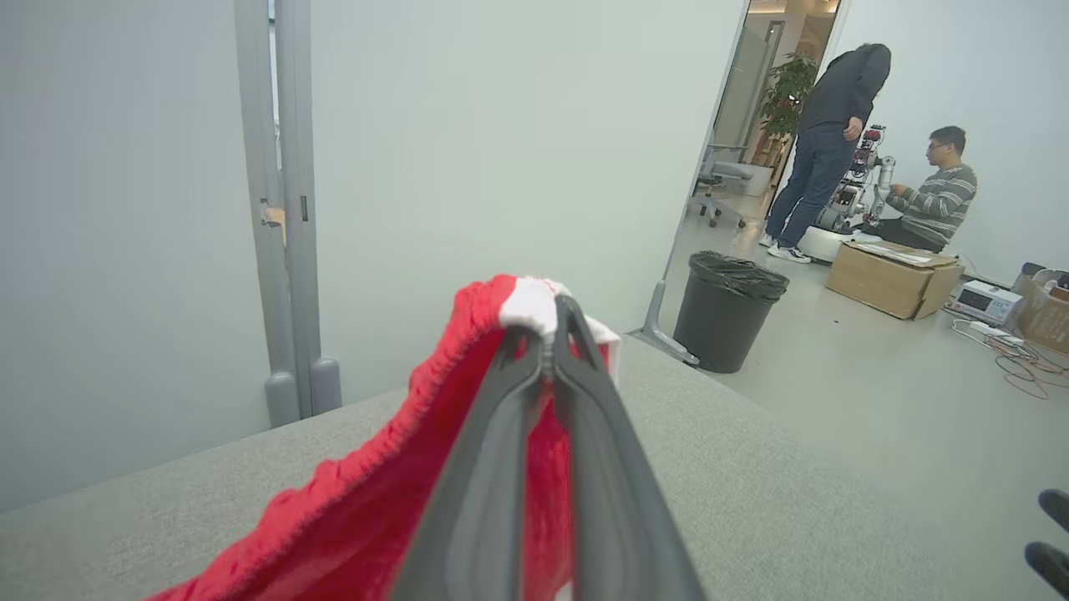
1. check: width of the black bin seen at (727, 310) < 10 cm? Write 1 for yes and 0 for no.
0
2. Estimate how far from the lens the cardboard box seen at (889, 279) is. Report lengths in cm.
233.5 cm
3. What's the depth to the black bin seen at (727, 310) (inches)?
46.5 in
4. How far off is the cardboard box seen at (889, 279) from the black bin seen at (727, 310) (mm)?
1904 mm
